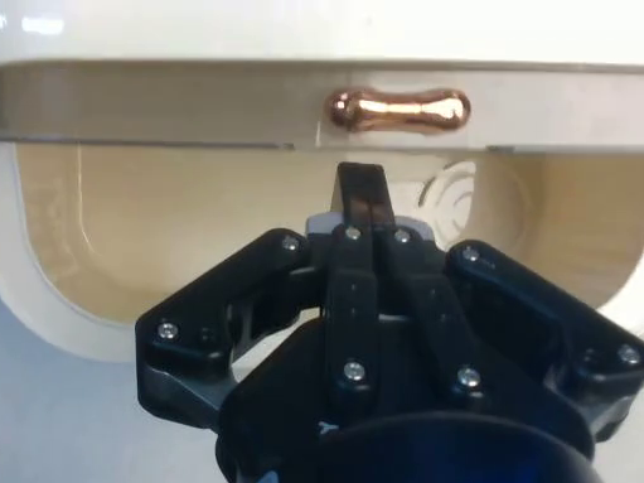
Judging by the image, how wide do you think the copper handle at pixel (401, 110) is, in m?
0.011

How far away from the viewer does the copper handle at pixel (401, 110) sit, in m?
0.244

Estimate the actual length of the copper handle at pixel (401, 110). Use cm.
4.7

